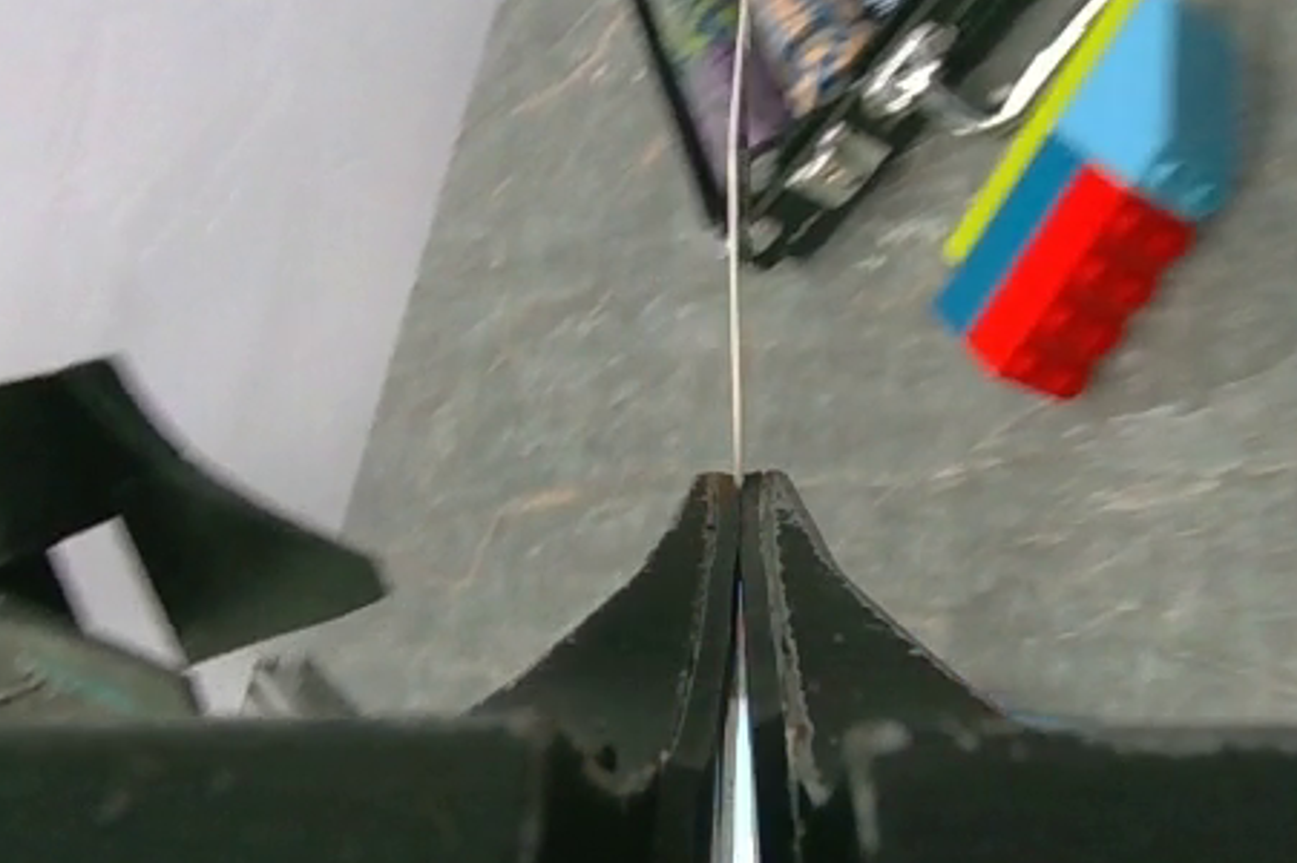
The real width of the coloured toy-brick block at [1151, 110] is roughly 0.043 m.
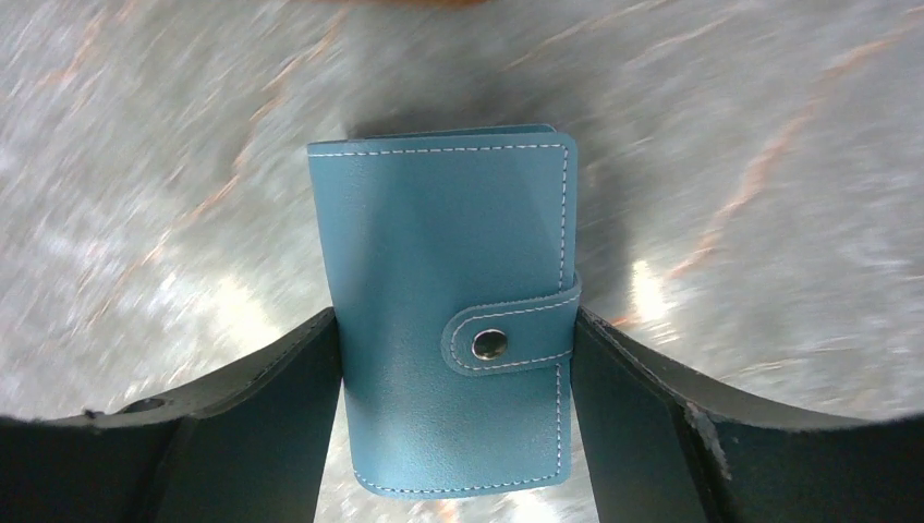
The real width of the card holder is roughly 0.066 m.
